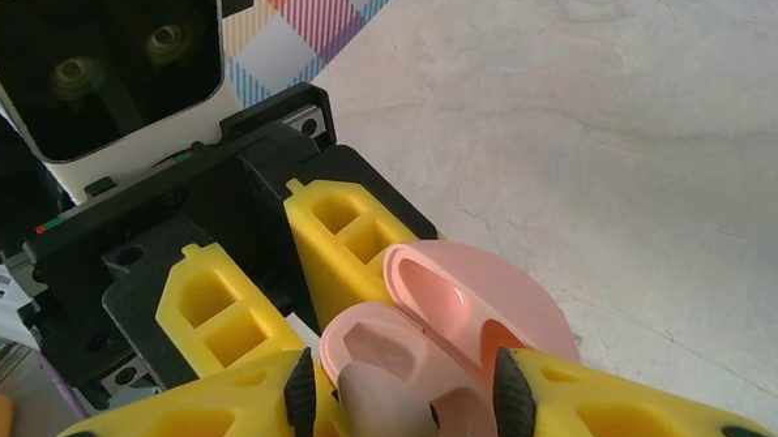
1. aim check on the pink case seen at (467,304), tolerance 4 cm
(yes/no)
yes
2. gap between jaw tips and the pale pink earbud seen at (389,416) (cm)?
~0.7 cm
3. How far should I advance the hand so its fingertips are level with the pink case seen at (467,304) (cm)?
~0.8 cm
